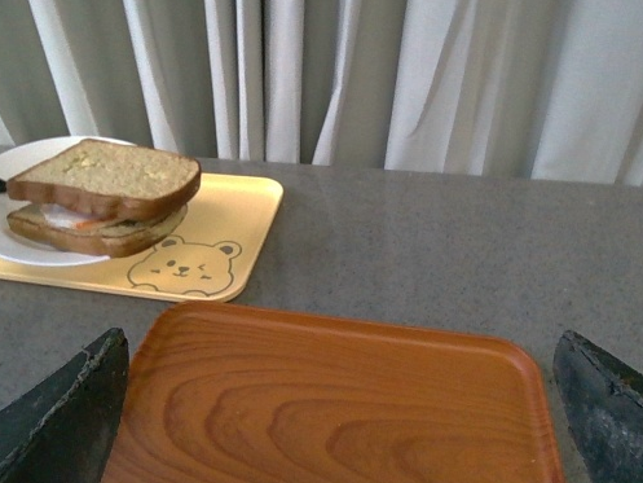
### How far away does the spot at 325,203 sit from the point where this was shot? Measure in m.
~0.614 m

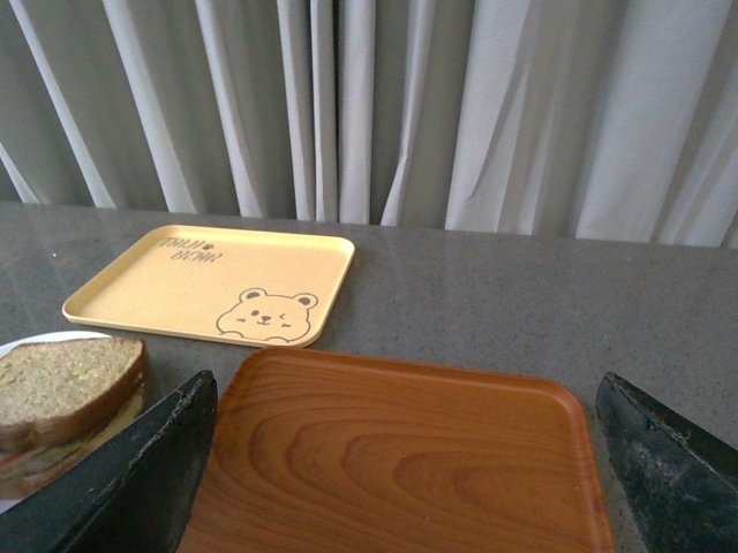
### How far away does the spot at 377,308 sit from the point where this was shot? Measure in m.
~0.524 m

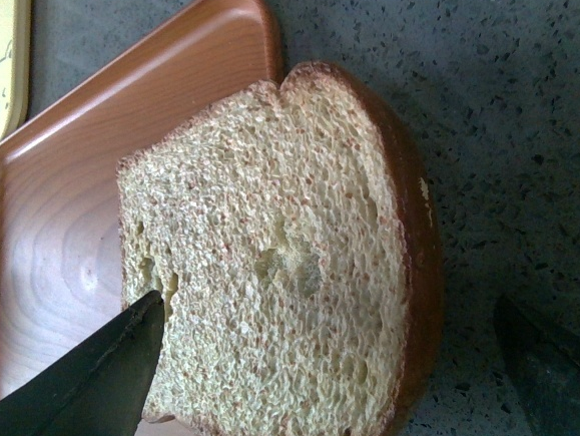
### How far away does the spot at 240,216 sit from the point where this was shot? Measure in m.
~0.118 m

